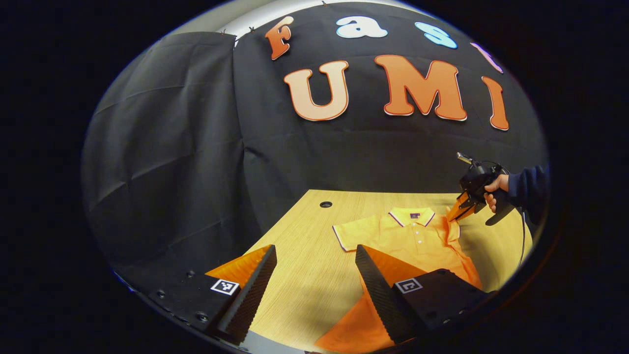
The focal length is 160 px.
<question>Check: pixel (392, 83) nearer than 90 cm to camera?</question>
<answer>yes</answer>
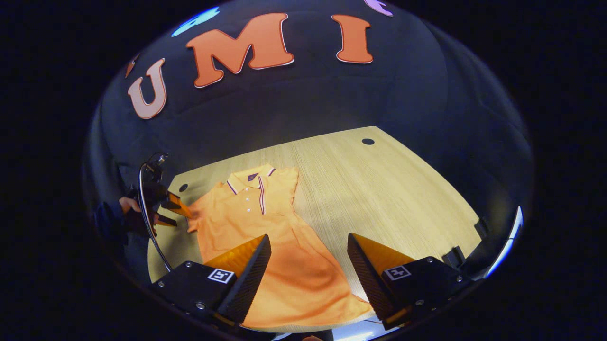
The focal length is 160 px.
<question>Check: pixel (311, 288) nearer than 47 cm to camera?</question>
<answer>yes</answer>
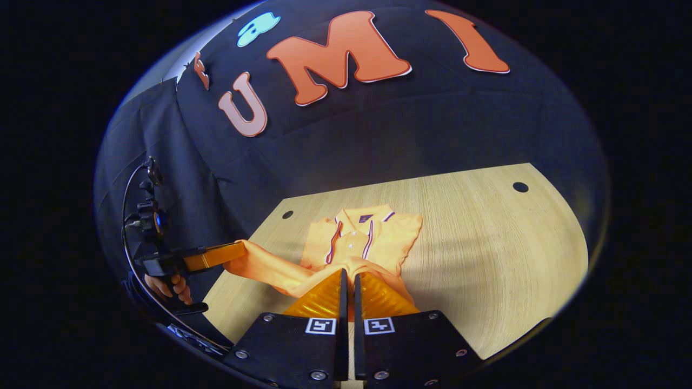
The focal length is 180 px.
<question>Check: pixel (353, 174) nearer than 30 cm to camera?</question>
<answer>no</answer>
